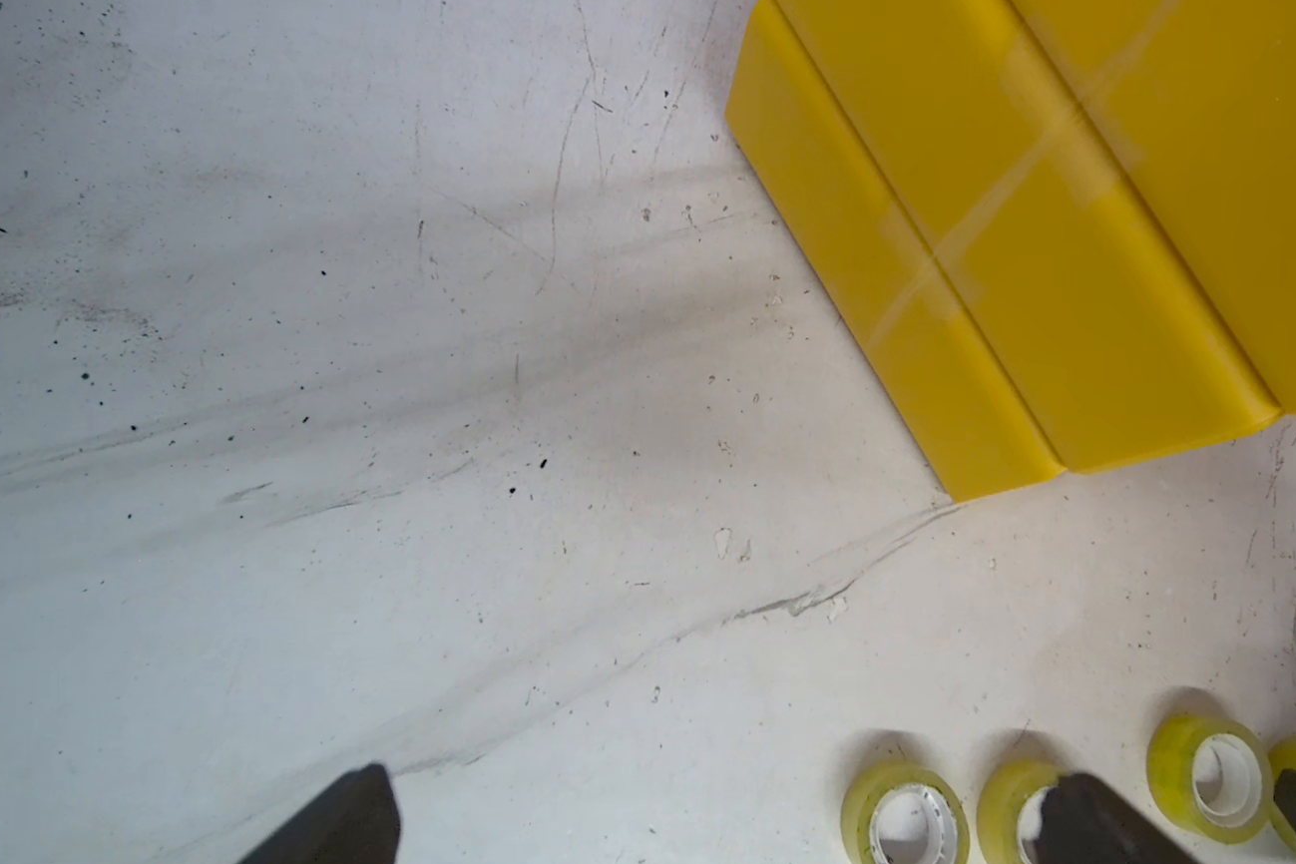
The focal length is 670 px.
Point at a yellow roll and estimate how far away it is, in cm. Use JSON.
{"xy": [1211, 781], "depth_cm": 30.0}
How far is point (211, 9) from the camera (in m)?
0.29
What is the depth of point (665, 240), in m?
0.31
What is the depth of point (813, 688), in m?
0.28
